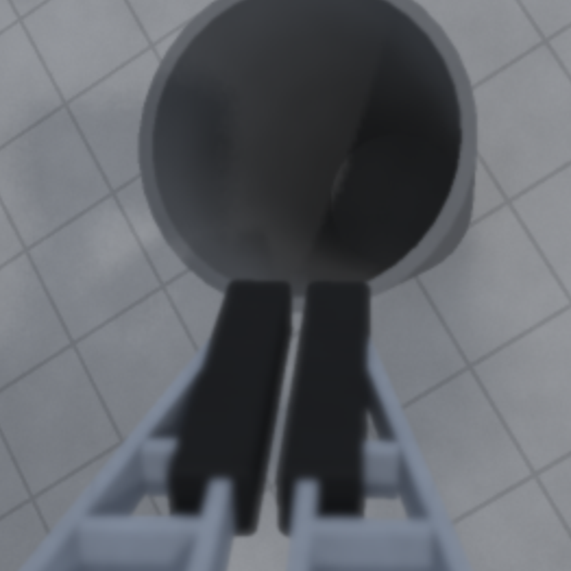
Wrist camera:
Question: For point (203, 195) and point (107, 426), which is farther from the camera? Answer in a sentence.
Answer: I think point (107, 426).

Question: For the cup at (310, 136) and point (336, 64), which is farther from the camera? Answer in a sentence.
Answer: I think the cup at (310, 136).

Question: What's the distance from my viewpoint to point (408, 362)? Tell me briefly.
Answer: 10.6 inches or so.

Question: So how far is the cup at (310, 136) from point (336, 64)? Tell me briefly.
Answer: Roughly 1.4 inches.

Question: Determine the distance from point (408, 362) to point (203, 195). Answer in a sentence.
Answer: I get 4.1 inches.

